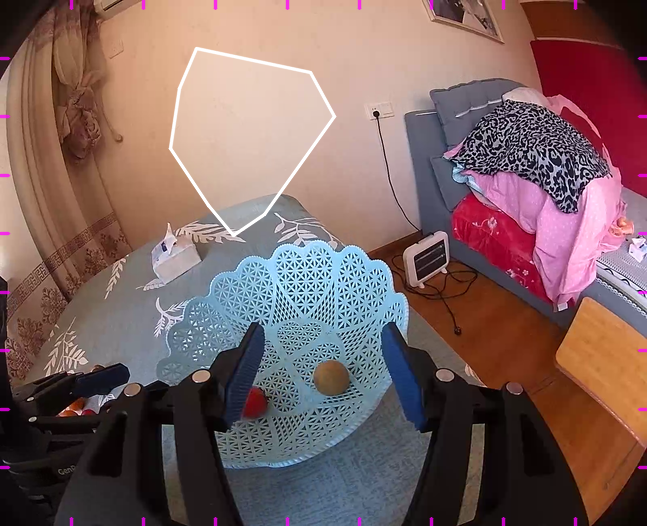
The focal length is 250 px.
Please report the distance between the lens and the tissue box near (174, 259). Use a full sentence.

The distance from the camera to the tissue box near (174, 259) comes out to 40.6 cm.

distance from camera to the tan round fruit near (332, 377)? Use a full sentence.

The tan round fruit near (332, 377) has a depth from the camera of 16.7 cm.

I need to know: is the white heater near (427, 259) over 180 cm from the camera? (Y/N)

N.

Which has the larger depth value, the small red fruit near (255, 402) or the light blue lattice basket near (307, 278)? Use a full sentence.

Between the small red fruit near (255, 402) and the light blue lattice basket near (307, 278), the greater distance from the camera belongs to the light blue lattice basket.

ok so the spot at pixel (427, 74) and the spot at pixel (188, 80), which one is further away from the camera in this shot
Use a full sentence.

Measured from the camera, the farther of the spot at pixel (427, 74) and the spot at pixel (188, 80) is the spot at pixel (427, 74).

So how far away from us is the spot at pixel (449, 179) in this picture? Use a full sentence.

Seen from the camera, the spot at pixel (449, 179) lies at a depth of 119.6 cm.

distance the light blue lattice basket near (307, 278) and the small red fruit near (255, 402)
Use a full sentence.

The 3D distance between the light blue lattice basket near (307, 278) and the small red fruit near (255, 402) comes to 13.5 cm.

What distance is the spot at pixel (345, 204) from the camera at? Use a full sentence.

The camera sees the spot at pixel (345, 204) at a depth of 137.7 cm.

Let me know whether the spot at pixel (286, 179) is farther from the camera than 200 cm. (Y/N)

N.

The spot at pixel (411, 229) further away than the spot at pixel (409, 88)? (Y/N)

Y.

